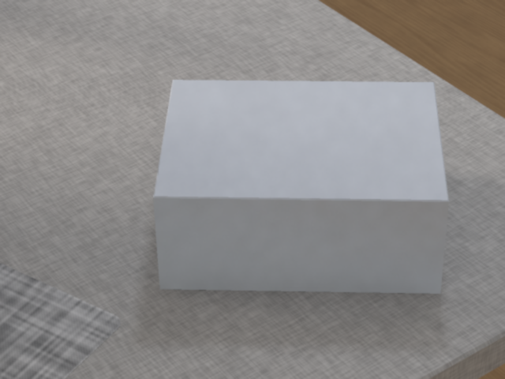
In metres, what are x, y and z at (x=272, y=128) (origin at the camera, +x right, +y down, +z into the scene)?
(0.013, -0.040, 0.893)

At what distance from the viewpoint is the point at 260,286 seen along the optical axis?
0.875 meters

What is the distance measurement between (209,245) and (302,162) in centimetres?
7.9

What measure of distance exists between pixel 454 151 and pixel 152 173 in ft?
0.733

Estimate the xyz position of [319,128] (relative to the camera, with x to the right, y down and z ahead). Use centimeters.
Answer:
(4.4, -4.0, 89.2)

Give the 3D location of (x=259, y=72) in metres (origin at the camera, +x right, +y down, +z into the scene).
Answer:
(0.005, -0.095, 1.092)

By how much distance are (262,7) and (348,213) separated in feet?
1.263

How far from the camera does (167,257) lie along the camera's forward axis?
864mm

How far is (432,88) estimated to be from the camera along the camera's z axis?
929 mm

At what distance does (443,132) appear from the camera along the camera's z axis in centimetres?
102.0

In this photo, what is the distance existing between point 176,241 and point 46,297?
9.5 centimetres

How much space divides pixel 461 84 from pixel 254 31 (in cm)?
157.4

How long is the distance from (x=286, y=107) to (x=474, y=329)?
195mm

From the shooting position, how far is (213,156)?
86.8 cm

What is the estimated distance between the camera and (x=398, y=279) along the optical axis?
2.844 ft

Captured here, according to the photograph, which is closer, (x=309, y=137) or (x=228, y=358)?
(x=228, y=358)

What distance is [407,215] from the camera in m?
0.836

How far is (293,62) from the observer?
3.618ft

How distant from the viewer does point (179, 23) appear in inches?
45.55
